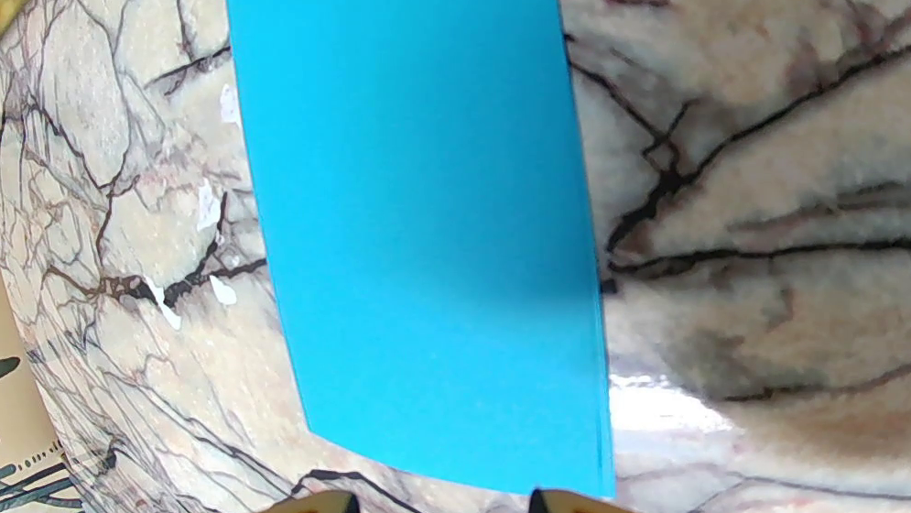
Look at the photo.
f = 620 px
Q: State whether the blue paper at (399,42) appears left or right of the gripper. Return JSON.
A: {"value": "left"}
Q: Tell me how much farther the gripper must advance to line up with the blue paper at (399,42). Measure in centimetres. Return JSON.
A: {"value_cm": 7.2}
